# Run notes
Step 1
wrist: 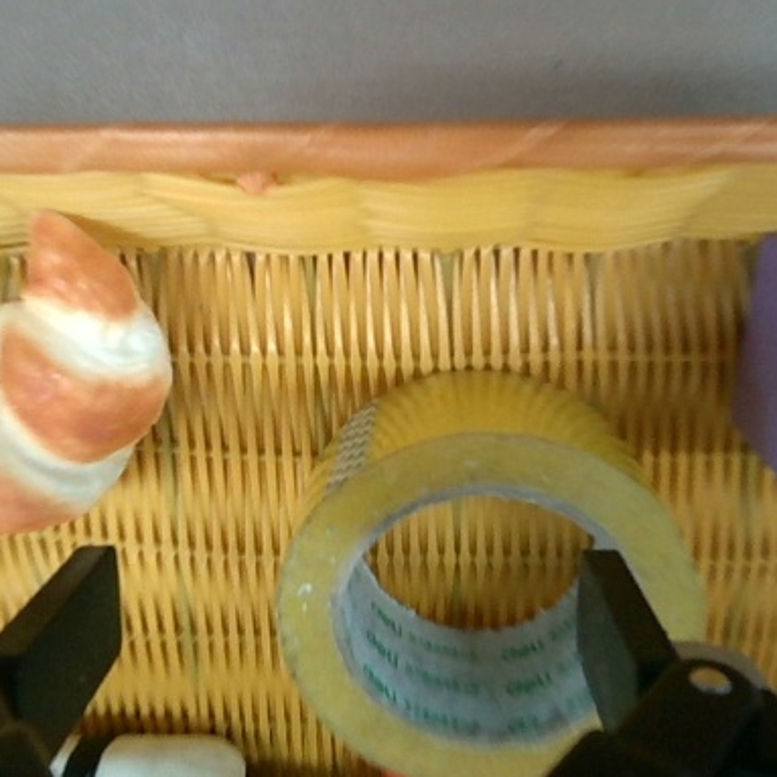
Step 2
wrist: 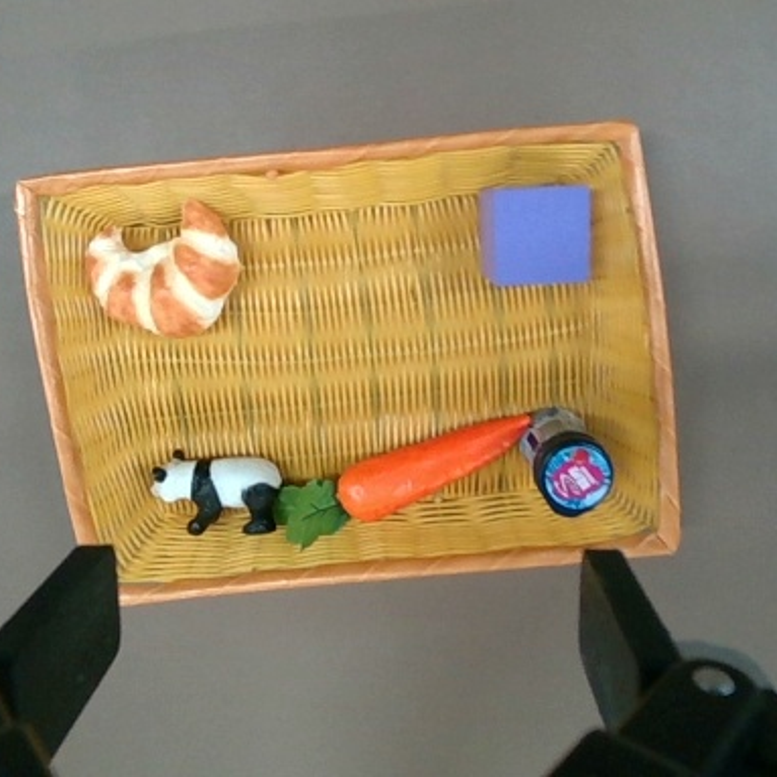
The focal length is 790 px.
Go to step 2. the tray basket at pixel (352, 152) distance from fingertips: 36.1 cm.
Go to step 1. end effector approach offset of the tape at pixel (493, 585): 9.5 cm.
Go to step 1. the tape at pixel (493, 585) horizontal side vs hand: Right.
